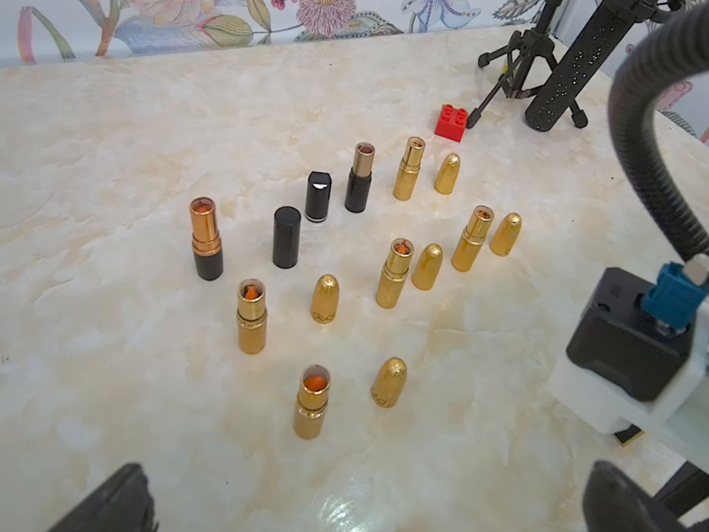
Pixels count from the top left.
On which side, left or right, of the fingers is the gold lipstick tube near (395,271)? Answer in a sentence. Horizontally, the gold lipstick tube near (395,271) is offset from the gripper to the right.
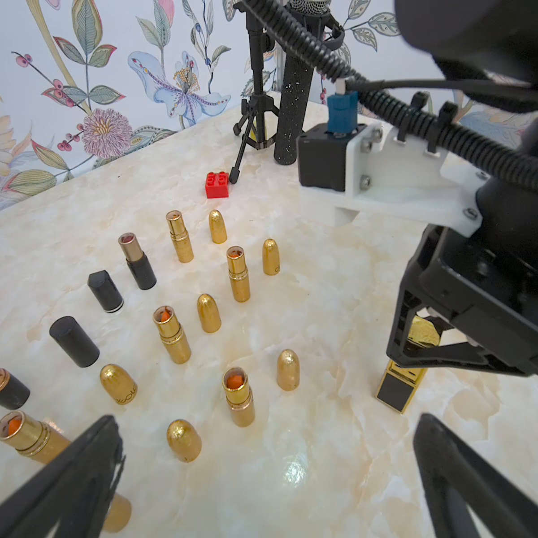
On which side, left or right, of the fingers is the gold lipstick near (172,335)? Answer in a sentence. Horizontally, the gold lipstick near (172,335) is offset from the gripper to the left.
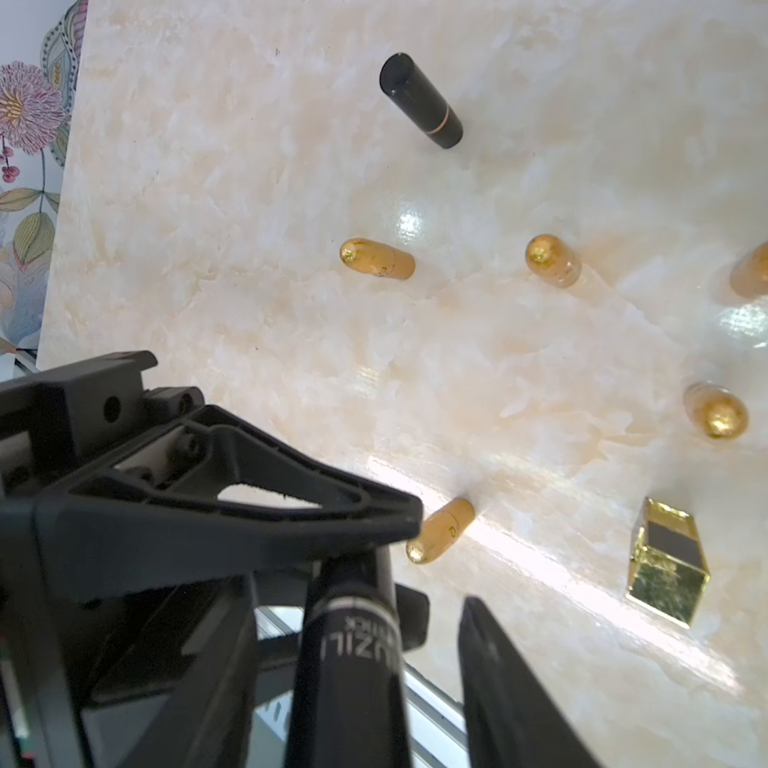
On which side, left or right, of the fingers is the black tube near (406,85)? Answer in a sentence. Horizontally, the black tube near (406,85) is offset from the gripper to the right.
